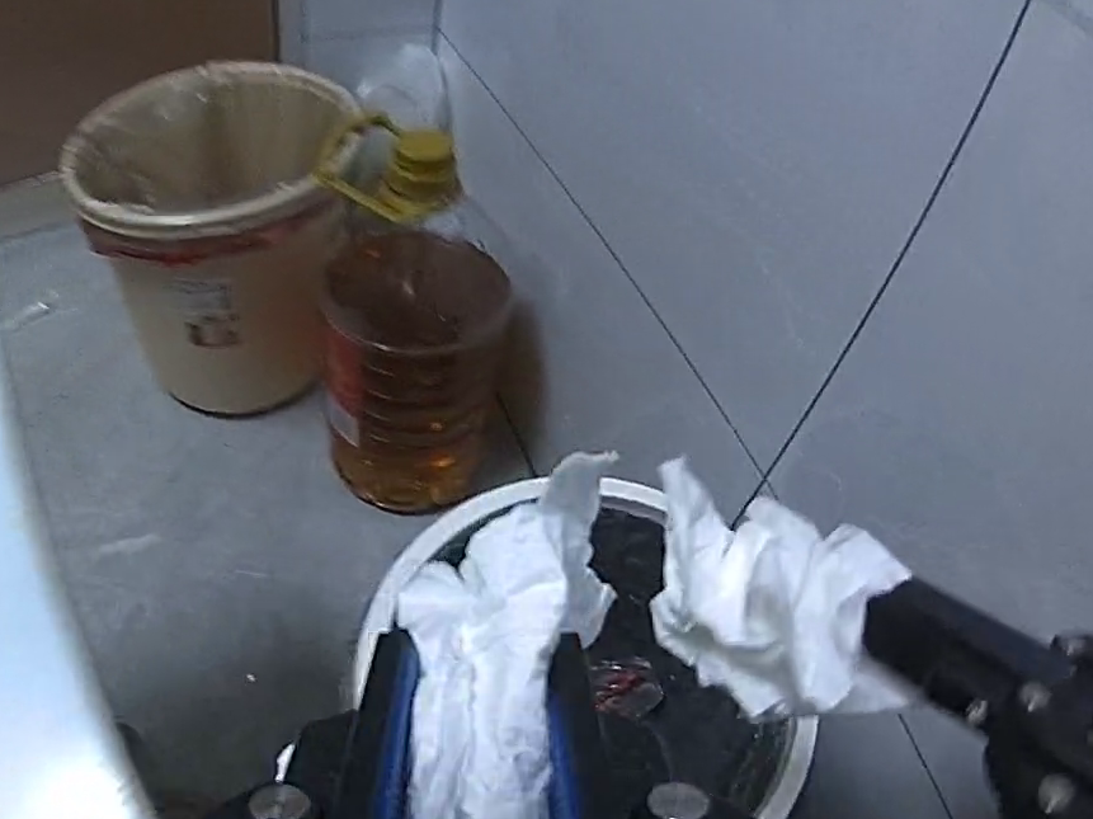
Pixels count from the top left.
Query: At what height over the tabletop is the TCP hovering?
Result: Approx. 5.2 cm.
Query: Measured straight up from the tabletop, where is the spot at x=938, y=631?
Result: Approx. 5.3 cm.
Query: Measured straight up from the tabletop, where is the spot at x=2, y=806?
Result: Approx. 0.0 cm.
